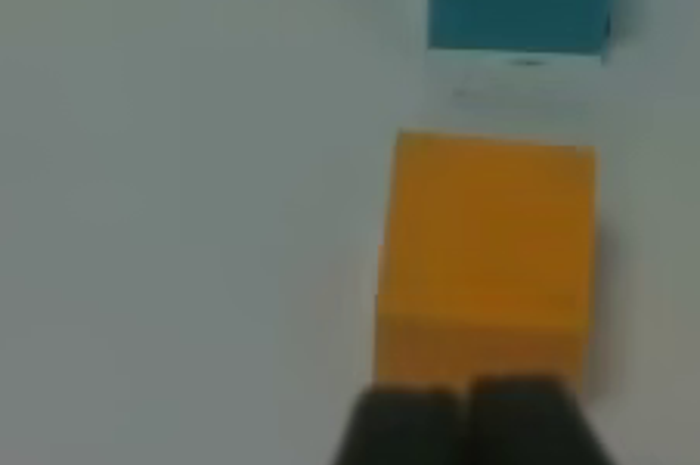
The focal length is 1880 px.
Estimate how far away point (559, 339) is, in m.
0.355
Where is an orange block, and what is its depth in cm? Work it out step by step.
Position in the image: (490, 230)
Opposite edges: (385, 257), (592, 275)
Size in the image = sqrt((592 - 385)^2 + (275 - 257)^2) = 208 px
True size ≈ 3.9 cm
Distance = focal length * true size / size in the image = 1880 * 3.9 / 208 = 35.2 cm
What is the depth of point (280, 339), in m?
0.387
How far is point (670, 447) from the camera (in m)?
0.376
